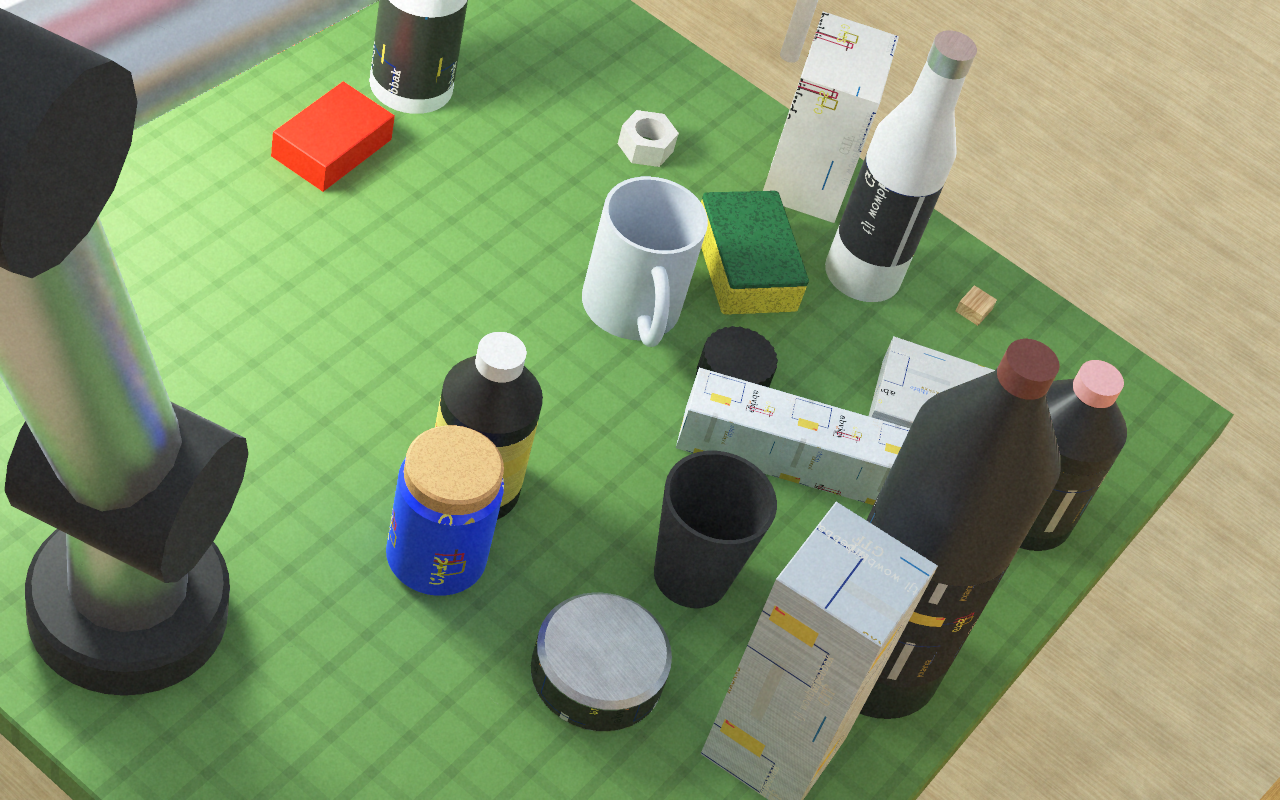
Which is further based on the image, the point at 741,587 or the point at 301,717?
the point at 741,587

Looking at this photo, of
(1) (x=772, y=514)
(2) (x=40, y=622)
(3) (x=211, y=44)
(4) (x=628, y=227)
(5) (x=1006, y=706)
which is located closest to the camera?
(3) (x=211, y=44)

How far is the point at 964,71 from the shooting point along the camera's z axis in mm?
1413

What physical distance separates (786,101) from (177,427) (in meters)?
1.897

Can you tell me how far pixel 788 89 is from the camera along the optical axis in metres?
2.932

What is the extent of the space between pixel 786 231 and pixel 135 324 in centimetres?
66.2

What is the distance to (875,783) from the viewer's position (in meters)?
1.308

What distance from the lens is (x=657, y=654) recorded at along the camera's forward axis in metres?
1.295

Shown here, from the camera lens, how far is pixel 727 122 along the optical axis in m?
1.663

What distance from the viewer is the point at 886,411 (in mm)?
1465

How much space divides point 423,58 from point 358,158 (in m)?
0.090

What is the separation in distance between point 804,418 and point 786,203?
0.248 m

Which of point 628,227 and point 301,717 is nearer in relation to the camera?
point 301,717

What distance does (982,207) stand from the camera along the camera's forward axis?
9.372 ft

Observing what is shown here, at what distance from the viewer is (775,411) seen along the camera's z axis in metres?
1.425

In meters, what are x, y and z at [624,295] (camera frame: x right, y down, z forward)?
(-0.011, -0.074, 1.466)

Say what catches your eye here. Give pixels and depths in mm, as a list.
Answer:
- cap [739, 355]: 1474 mm
- nut [644, 146]: 1599 mm

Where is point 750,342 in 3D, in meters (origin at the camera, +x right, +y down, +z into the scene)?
(0.079, -0.041, 1.484)
